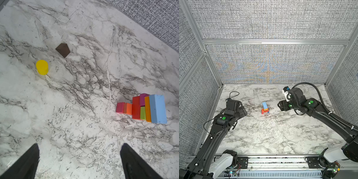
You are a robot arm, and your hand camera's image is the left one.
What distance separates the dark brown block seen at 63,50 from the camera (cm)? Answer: 30.1 centimetres
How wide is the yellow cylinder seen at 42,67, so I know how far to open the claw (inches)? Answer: 1.2 inches
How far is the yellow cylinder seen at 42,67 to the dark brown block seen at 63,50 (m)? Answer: 0.085 metres
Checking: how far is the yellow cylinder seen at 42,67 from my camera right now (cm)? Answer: 26.0 centimetres
